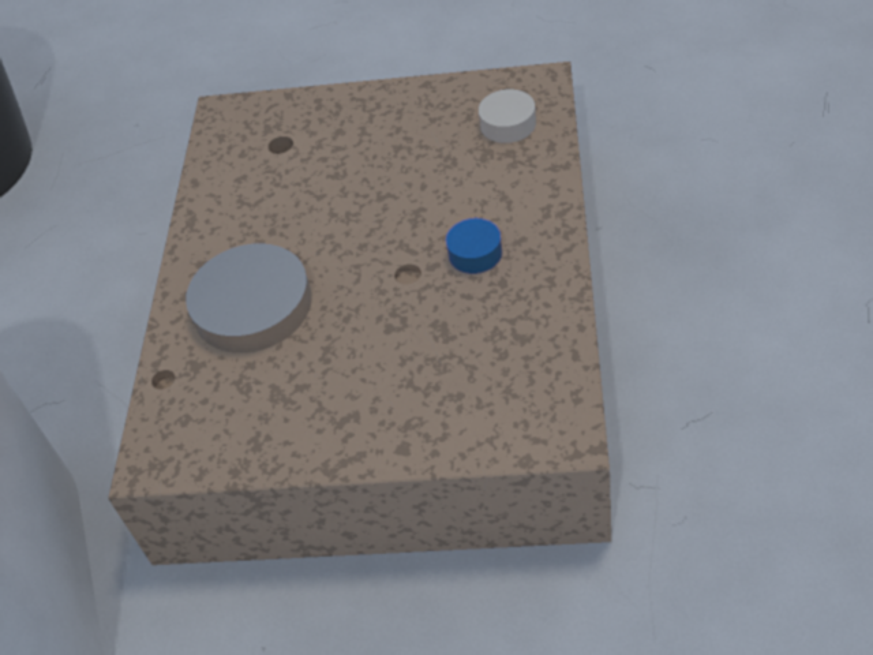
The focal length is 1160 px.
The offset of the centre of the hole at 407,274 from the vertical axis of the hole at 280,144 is 8.8 centimetres.
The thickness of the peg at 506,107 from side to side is 2.1 centimetres.
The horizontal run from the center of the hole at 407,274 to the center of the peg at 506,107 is 8.0 centimetres.
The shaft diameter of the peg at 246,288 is 4.0 centimetres.
